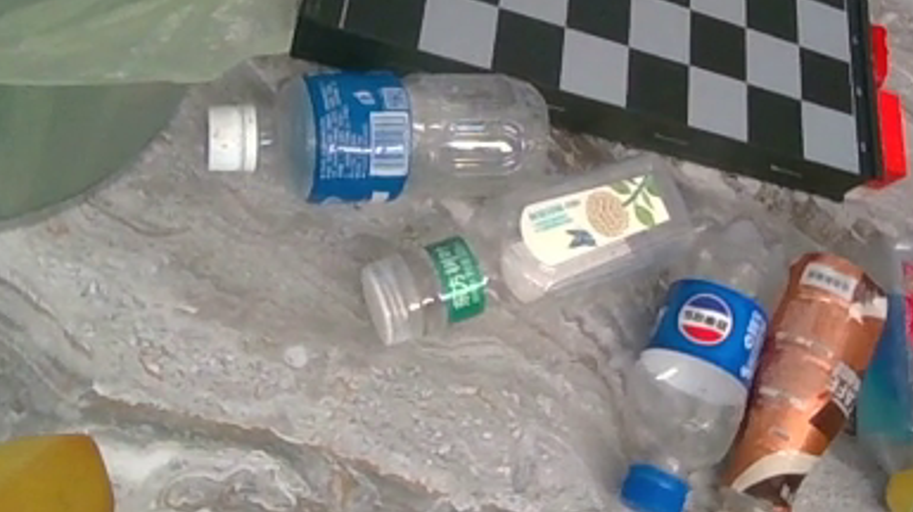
**Suppose the arm on whichever side of the frame is closer handles the blue-labelled bottle at x=696, y=368. Is that the right-side arm?**
Yes.

**Pulling the blue-labelled bottle at x=696, y=368 toward the side edge of the photo it's farthest from: left or right?**
Left.

